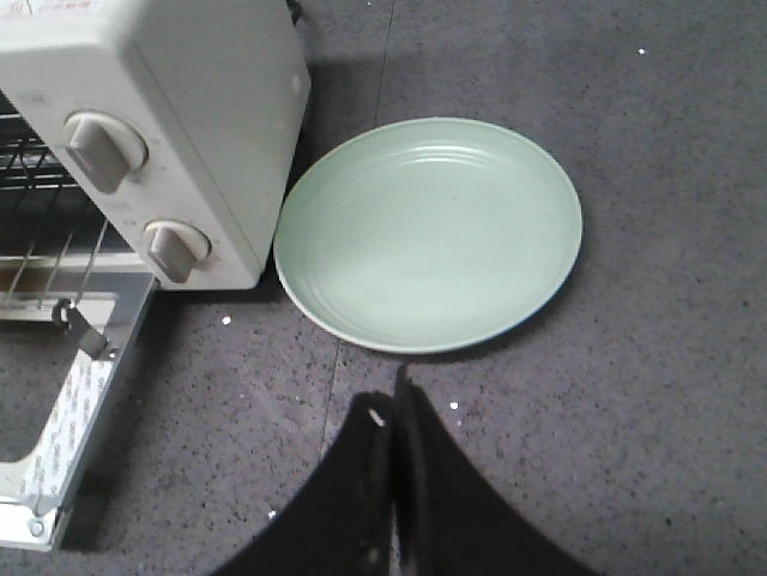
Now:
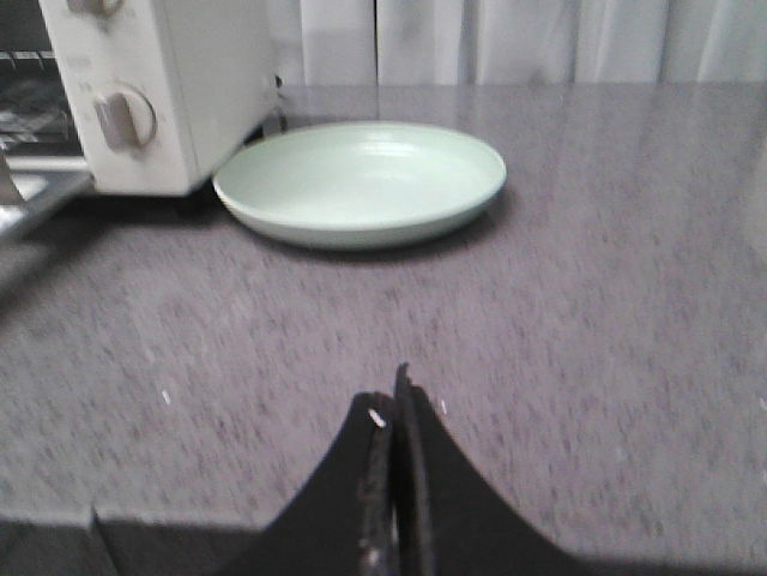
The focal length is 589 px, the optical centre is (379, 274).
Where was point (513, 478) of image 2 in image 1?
out of view
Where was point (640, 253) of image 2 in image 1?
[725, 326]
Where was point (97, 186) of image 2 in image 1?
[163, 285]
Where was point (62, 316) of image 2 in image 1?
[179, 455]
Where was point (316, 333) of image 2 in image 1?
hidden
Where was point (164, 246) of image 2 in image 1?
[242, 335]
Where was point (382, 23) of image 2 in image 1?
out of view
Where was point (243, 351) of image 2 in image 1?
hidden
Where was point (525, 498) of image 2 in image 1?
out of view
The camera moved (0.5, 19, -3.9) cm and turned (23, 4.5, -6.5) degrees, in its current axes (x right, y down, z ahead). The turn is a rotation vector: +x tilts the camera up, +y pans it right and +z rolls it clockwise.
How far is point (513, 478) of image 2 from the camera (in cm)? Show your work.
Match in image 1: out of view, so can't triangulate
Depth by eye ≈ 20.7 cm
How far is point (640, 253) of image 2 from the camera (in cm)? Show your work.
Match in image 1: (725, 326)
Lens distortion: small
Corrected for the turn = (725, 326) rotated by (-23, -4.5, 6.5) degrees = (685, 622)
Disparity in y = 622 − 253 = 369 px
Pixels from centre = 622 − 274 = 348 px
Depth = (focal length × move down − pixels from centre × move ahead) ÷ disparity = (589 × 19 − 348 × (-3.9)) ÷ 369 = (11191 − (-1357.2)) ÷ 369 = 12548.2 ÷ 369 = 34.0 cm
